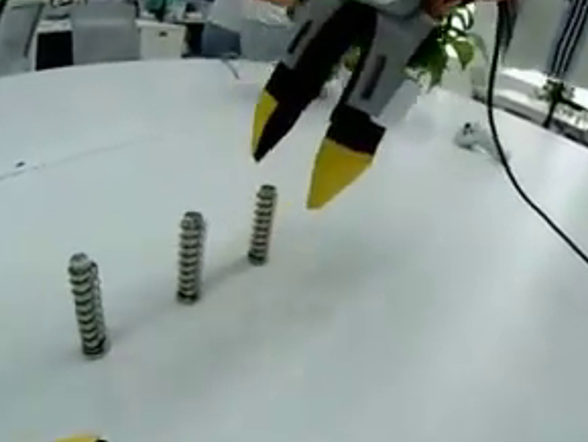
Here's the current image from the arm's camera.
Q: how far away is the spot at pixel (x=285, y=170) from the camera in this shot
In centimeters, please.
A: Roughly 51.0 cm
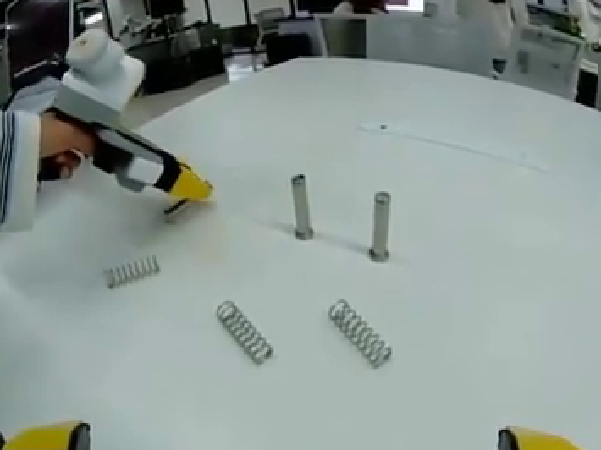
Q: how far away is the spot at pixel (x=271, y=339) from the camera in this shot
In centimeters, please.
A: Roughly 23.5 cm
